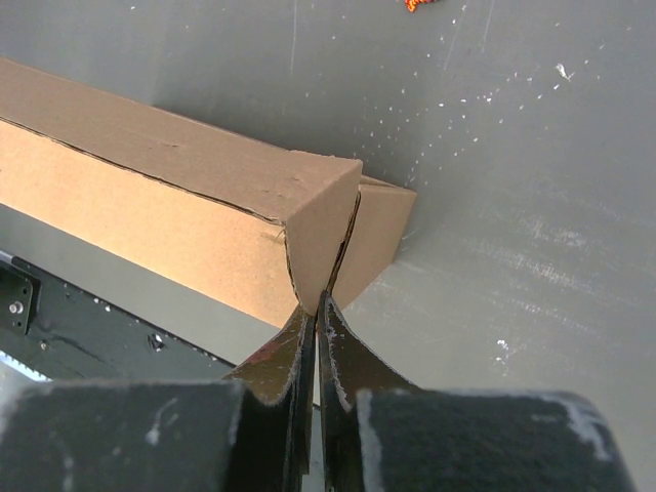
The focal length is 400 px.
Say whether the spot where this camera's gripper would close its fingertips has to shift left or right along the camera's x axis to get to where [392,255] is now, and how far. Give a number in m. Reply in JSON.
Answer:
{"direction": "right", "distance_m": 0.053}

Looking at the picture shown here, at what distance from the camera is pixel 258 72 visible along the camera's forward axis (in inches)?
13.28

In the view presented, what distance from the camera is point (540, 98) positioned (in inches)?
10.90

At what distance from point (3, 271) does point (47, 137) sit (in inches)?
14.78

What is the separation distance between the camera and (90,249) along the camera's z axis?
1.367ft

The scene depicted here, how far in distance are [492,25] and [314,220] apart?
0.231 metres

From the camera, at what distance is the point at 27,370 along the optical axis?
1.510 ft

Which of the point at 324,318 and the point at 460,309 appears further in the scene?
the point at 460,309

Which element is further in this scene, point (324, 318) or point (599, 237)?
point (599, 237)

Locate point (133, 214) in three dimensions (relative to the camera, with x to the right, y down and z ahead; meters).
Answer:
(-0.080, -0.014, 0.164)

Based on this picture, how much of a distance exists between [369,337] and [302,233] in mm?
209

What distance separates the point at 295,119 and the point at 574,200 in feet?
0.719

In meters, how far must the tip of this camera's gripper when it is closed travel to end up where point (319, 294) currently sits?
0.011

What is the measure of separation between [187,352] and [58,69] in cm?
31.4

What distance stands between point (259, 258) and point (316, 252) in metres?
0.023

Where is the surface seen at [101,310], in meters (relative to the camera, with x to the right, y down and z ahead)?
(-0.238, 0.064, 0.420)

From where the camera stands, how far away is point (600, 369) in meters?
0.285

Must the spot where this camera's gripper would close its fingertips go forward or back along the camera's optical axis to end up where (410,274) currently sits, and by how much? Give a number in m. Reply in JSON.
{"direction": "forward", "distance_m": 0.169}

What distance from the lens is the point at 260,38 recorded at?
33.3cm

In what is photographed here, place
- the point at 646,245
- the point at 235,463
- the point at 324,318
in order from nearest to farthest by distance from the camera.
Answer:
1. the point at 235,463
2. the point at 324,318
3. the point at 646,245

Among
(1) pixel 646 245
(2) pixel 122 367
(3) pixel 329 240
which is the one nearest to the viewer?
(3) pixel 329 240

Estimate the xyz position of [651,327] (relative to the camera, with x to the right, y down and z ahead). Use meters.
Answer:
(0.223, 0.054, 0.273)

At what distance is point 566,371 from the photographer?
0.958 ft

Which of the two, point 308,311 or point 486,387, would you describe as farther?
point 486,387

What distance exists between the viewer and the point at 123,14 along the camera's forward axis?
37.1 cm

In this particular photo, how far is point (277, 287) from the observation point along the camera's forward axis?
0.148 m

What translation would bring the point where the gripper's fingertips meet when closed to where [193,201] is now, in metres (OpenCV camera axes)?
(-0.047, -0.038, 0.001)
